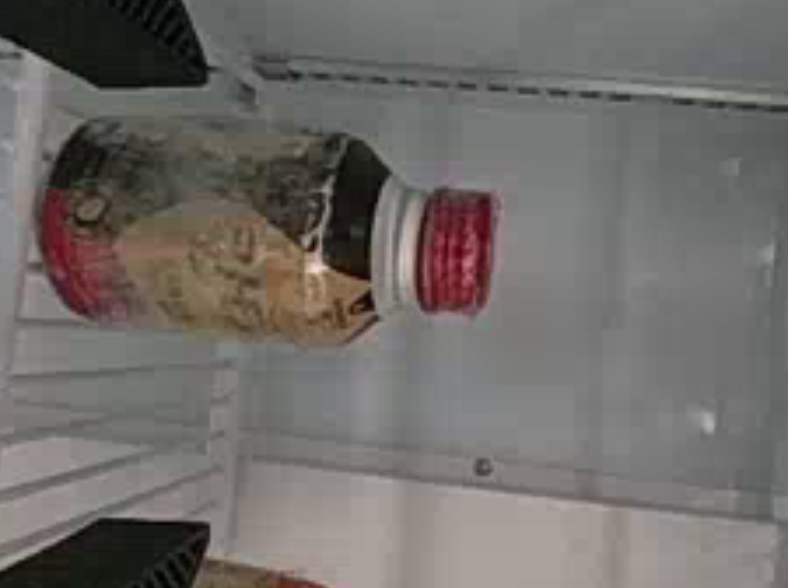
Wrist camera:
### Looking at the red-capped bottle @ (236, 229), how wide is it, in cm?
6.0

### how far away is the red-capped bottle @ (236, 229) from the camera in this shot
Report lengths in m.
0.208

